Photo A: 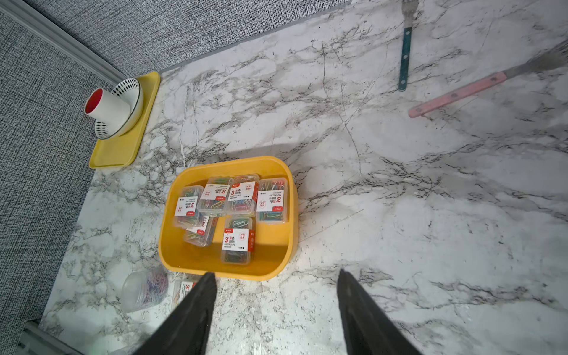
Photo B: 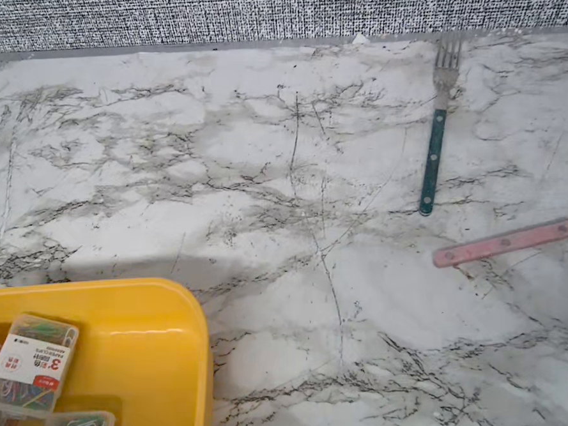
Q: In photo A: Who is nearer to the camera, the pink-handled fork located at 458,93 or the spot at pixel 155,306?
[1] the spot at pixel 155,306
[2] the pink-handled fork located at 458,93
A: 2
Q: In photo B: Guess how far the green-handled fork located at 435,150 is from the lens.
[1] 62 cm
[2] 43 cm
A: 2
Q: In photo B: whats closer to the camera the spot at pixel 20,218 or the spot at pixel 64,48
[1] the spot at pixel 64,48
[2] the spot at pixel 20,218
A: 2
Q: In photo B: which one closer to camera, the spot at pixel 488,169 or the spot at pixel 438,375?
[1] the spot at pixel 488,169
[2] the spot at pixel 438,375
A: 2
